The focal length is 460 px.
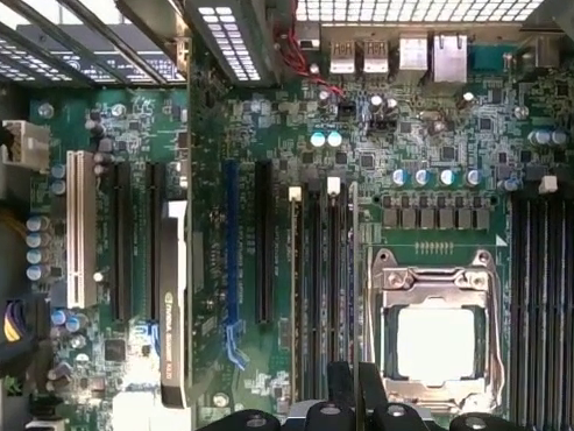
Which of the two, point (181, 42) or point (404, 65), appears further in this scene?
point (404, 65)

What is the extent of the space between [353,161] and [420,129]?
0.138ft

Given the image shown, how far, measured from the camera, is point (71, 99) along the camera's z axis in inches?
10.74

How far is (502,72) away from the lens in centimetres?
25.4

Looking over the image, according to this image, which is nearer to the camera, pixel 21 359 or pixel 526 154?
pixel 21 359

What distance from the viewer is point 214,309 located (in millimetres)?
227

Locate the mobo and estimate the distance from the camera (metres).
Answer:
[459,149], 0.255 metres

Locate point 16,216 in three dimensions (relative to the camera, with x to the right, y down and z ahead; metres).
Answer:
(-0.150, 0.001, 0.264)

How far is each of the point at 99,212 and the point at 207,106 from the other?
99 millimetres

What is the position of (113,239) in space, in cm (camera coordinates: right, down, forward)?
(-9.6, 1.4, 26.2)

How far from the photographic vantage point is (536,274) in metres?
0.245

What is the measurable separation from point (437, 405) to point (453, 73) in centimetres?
17.9

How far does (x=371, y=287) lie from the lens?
254mm

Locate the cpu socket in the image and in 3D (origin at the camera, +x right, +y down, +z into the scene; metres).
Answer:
(434, 341), at (0.082, 0.070, 0.247)

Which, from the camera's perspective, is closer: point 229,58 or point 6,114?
point 229,58

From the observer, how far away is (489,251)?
25.2 cm

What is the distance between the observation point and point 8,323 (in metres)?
0.237

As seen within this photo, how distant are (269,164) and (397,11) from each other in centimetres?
10.1

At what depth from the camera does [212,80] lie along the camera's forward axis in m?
0.226
